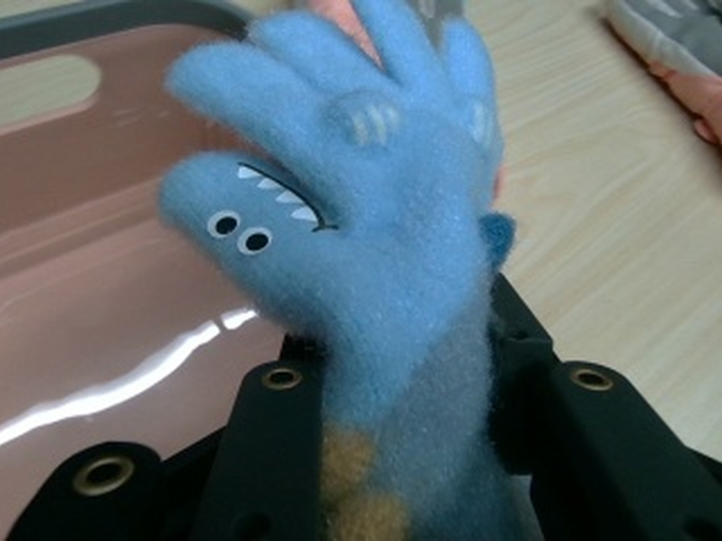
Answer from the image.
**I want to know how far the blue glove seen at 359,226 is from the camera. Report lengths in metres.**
Approximately 0.087 m

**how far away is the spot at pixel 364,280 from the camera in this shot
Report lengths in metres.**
Approximately 0.082 m

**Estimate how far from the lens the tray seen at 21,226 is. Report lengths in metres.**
Approximately 0.212 m

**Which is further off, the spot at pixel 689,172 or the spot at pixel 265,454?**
The spot at pixel 689,172

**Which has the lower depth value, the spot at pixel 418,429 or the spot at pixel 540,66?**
The spot at pixel 418,429

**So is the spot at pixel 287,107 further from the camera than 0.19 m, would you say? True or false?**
False

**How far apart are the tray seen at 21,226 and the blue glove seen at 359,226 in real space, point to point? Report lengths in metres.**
Approximately 0.193 m

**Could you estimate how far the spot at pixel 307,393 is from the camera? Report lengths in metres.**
Approximately 0.071 m

